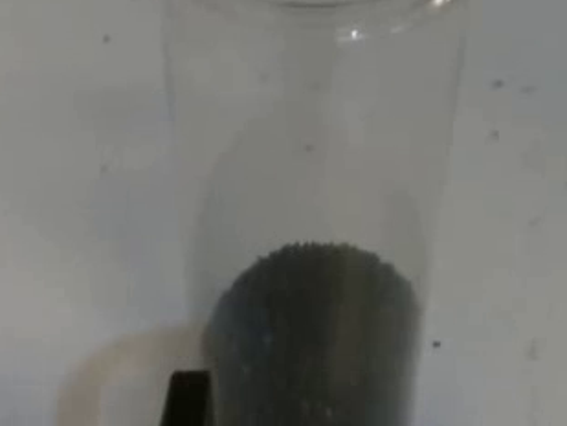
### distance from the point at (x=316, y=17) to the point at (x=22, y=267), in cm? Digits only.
21.3

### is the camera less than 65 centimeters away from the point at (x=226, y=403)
yes

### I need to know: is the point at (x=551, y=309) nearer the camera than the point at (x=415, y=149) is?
no

